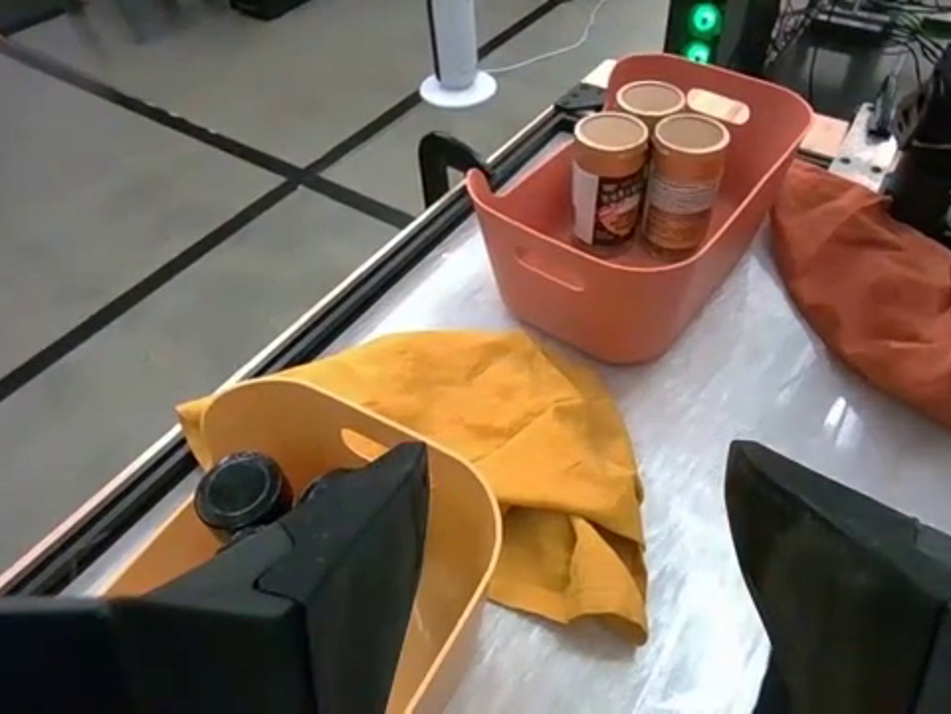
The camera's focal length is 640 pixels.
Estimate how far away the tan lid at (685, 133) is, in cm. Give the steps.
Real size ≈ 5.6 cm
Opposite edges: (656, 133), (728, 133)
Apparent size = 728 - 656 = 72 px
Distance = focal length × real size / apparent size = 640 × 5.6 / 72 = 49.8 cm
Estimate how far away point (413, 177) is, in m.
2.112
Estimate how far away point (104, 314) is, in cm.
175.8
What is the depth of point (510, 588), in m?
0.389
